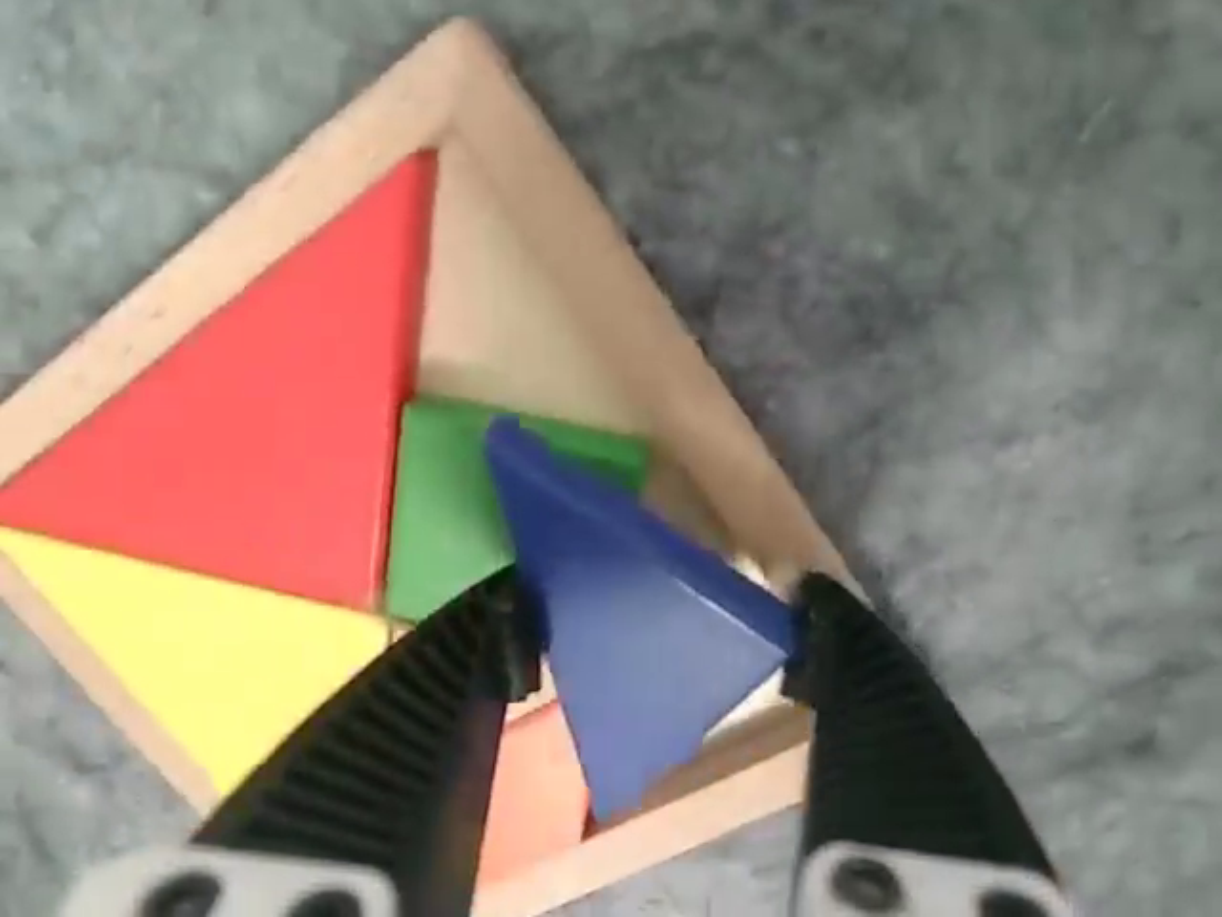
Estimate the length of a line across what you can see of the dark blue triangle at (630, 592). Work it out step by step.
Physical size ≈ 2.9 cm
Opposite edges: (532, 625), (726, 562)
Size in pixels = √((726 - 532)² + (625 - 562)²) = 204 px
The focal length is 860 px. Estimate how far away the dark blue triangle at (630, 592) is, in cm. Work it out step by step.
Depth = focal length × physical size / size in pixels = 860 × 2.9 / 204 = 12.2 cm
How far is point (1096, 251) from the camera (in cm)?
11.1
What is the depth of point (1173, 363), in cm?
11.3
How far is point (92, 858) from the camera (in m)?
0.20
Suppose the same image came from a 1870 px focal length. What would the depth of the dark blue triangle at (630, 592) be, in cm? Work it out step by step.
Depth = focal length × physical size / size in pixels = 1870 × 2.9 / 204 = 26.6 cm
